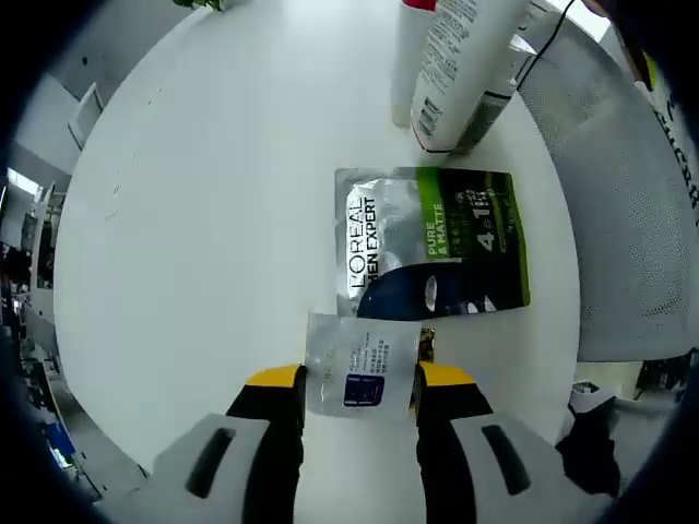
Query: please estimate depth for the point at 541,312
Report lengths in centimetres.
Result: 15.0
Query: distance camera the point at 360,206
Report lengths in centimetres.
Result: 16.6
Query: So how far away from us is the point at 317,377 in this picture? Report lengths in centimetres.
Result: 11.8
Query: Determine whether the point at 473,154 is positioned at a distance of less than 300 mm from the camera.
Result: Yes
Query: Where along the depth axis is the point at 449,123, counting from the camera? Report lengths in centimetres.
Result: 10.8
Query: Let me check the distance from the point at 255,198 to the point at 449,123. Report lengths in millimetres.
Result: 155
